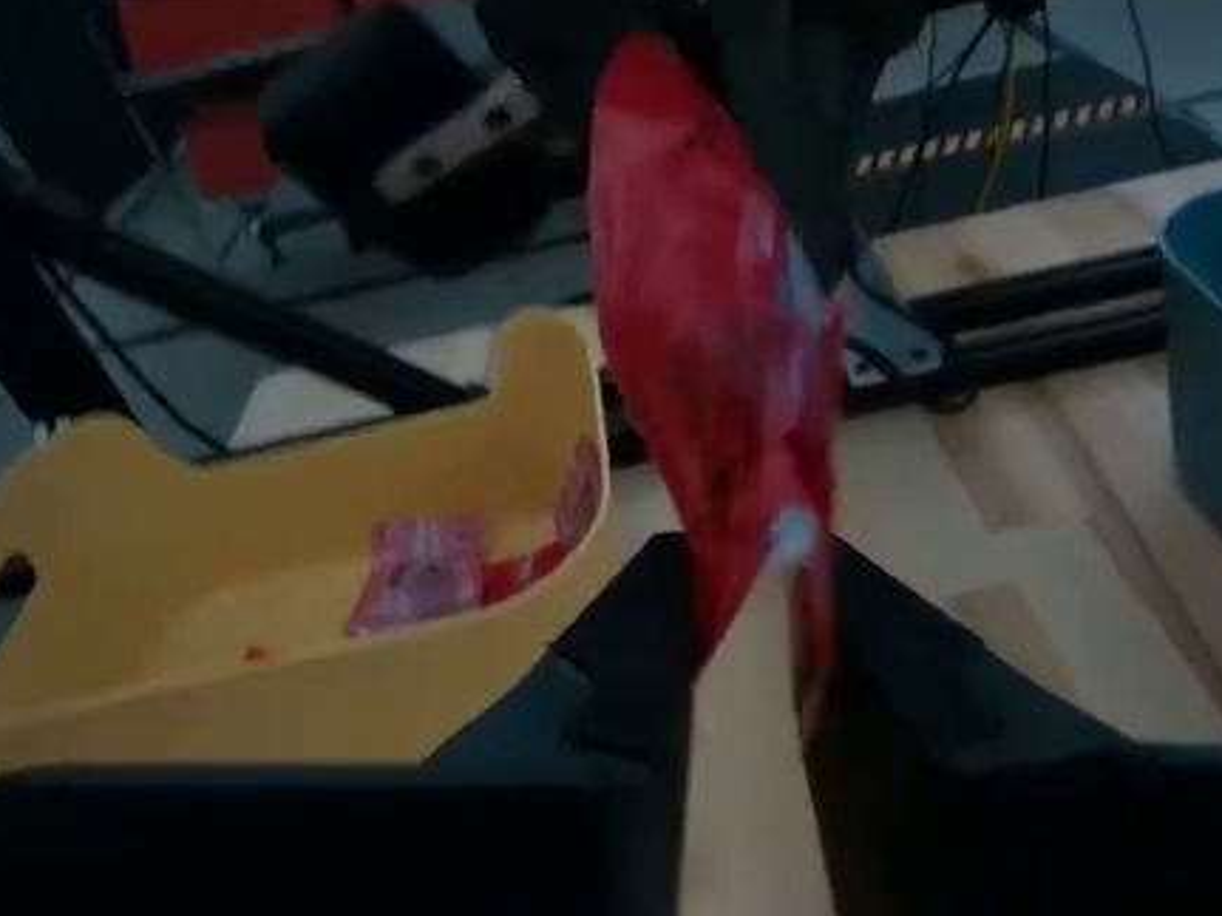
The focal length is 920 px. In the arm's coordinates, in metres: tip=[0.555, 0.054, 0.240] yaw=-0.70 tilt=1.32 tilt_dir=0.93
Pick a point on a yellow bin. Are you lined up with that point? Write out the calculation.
Yellow bin: pixel (214, 599)
Spot straight below the gripper: (718, 565)
Offset right in the picture ~ -0.291 m
Offset up in the picture ~ 0.258 m (measured parallel to the ground, though from here the point appears below the landing spot)
Picture right, in the arm's axes = (cos(yaw), sin(yaw)) = (cos(-0.70), sin(-0.70)) = (0.765, -0.644)
Picture up, in the arm's axes = (-sin(yaw), cos(yaw)) = (0.644, 0.765)
Move = offset right * picture right + offset up * picture up = -0.291 * (0.765, -0.644) + 0.258 * (0.644, 0.765) = (-0.056, 0.385) m
Goal = tip + move = (0.555, 0.054) + (-0.056, 0.385) = (0.499, 0.439) m
Distance to move = sqrt((-0.056)**2 + 0.385**2) = 0.389 m
Lined up (within 0.02 m)? 0.389 >= 0.02, so no
